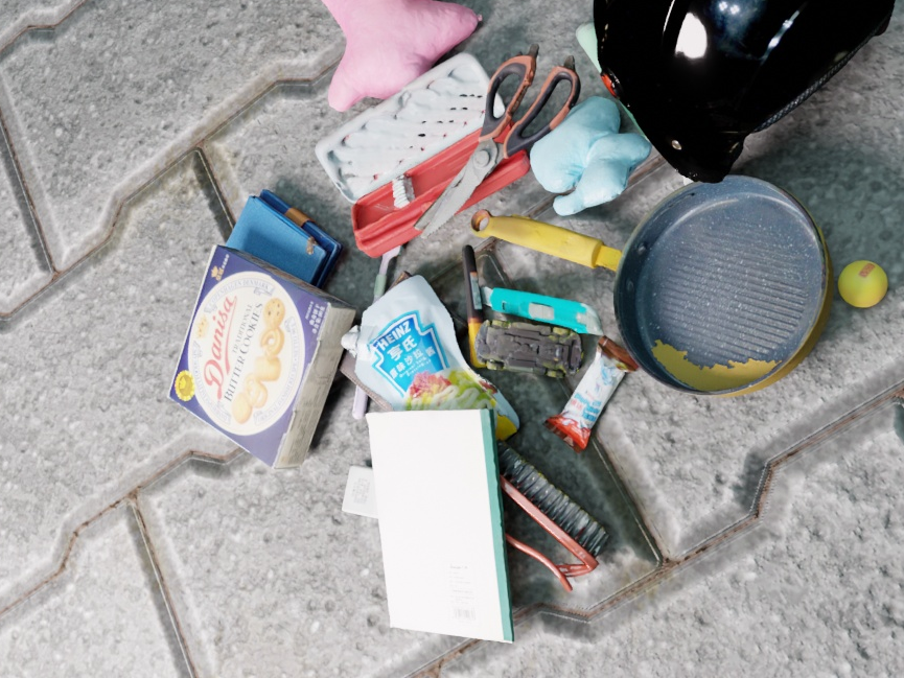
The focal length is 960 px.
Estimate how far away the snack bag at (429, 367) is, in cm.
93.6
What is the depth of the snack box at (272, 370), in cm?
100.3
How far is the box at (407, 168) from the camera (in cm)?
98.8
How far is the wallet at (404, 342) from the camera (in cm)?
97.3
